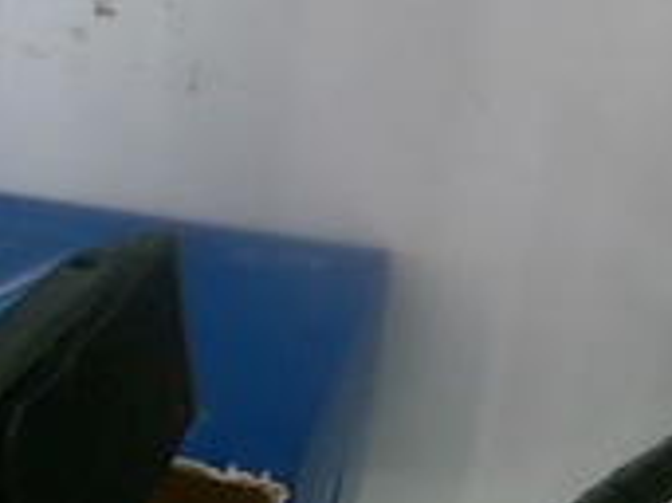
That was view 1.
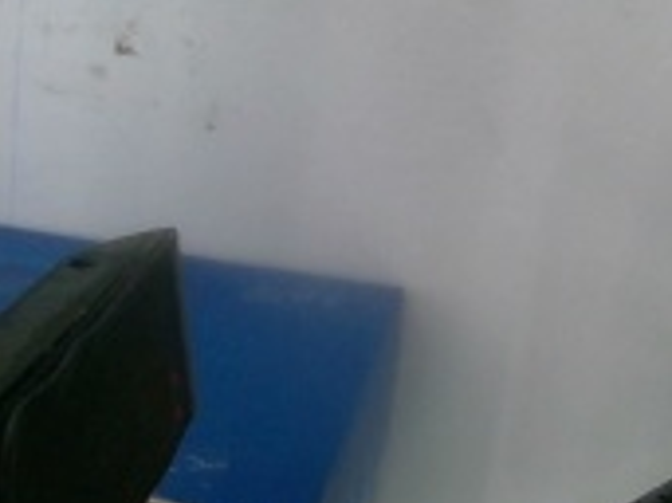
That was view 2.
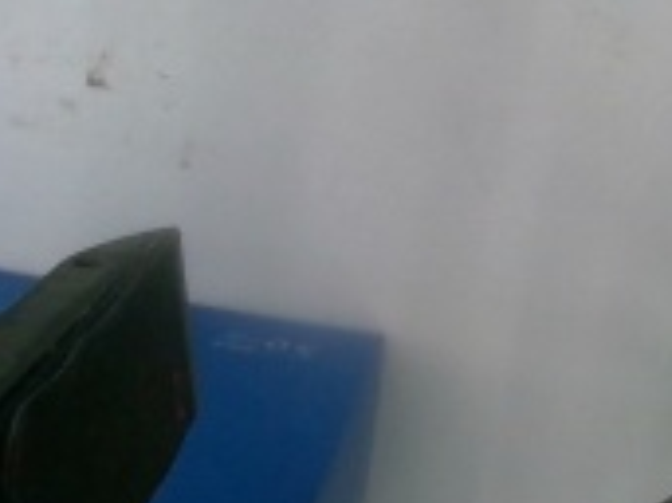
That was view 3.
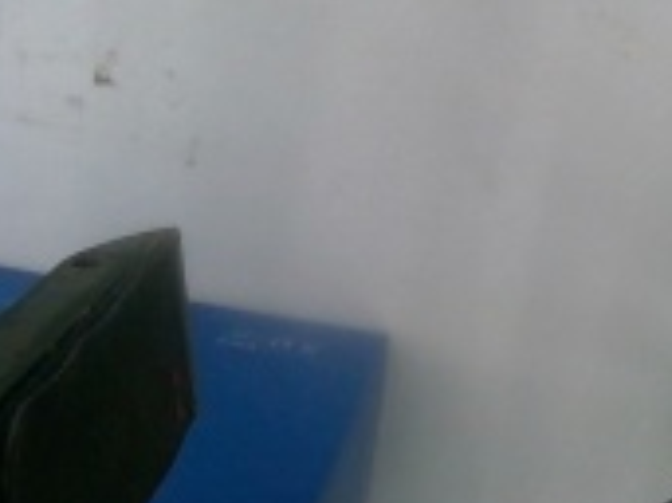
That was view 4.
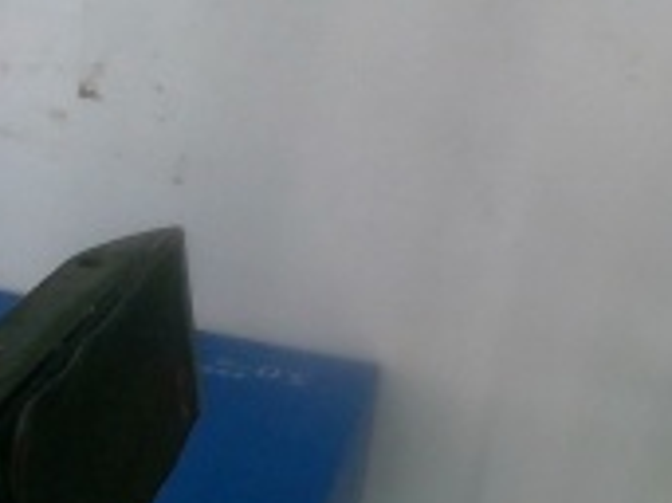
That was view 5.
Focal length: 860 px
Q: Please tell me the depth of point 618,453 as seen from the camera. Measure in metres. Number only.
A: 0.296
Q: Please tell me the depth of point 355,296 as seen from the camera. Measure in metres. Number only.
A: 0.301
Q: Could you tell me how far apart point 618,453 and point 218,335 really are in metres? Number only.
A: 0.148
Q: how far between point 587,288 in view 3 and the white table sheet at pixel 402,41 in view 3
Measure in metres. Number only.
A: 0.110
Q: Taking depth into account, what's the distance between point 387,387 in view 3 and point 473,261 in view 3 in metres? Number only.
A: 0.058
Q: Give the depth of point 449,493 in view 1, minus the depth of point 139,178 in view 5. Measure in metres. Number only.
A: 0.052
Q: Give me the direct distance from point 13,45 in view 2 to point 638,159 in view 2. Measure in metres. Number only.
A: 0.237
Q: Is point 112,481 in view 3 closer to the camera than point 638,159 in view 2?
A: Yes
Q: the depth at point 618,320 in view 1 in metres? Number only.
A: 0.324
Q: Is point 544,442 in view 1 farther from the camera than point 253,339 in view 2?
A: Yes
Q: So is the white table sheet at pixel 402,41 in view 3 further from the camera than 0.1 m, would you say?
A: Yes
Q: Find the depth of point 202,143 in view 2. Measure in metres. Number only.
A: 0.331
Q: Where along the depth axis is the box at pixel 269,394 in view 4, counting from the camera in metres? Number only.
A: 0.260
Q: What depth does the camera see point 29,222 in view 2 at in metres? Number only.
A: 0.353
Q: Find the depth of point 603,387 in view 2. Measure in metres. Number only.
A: 0.327
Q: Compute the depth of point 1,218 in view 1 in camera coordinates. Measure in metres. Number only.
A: 0.319
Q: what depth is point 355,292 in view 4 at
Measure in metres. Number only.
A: 0.316
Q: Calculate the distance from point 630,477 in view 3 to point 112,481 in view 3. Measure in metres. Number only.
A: 0.270
